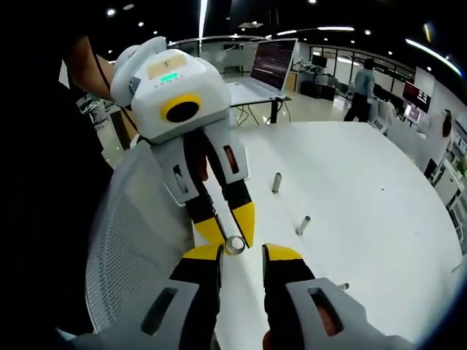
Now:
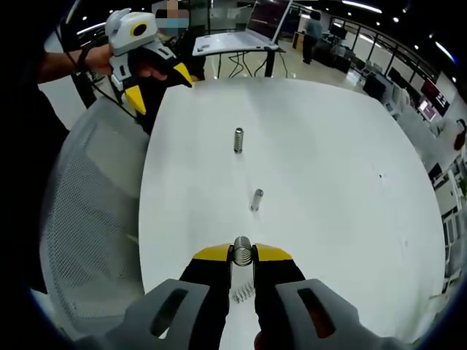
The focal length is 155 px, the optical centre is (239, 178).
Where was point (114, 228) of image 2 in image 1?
[166, 270]
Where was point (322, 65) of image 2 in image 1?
[310, 98]
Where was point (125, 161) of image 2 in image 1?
[171, 206]
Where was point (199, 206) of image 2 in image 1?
[257, 239]
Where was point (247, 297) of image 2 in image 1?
hidden
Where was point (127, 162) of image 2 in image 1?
[173, 207]
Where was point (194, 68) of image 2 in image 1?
hidden
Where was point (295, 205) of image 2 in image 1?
[327, 225]
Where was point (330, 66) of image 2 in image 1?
[317, 97]
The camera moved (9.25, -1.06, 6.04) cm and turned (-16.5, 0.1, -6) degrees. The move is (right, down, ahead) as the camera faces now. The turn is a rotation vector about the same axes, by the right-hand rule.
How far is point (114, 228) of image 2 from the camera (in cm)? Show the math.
Match in image 1: (166, 270)
Lens distortion: too large to triangulate
Depth ≈ 22.6 cm
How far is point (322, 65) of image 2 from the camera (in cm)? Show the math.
Match in image 1: (310, 98)
Lens distortion: too large to triangulate
Depth ≈ 299.8 cm
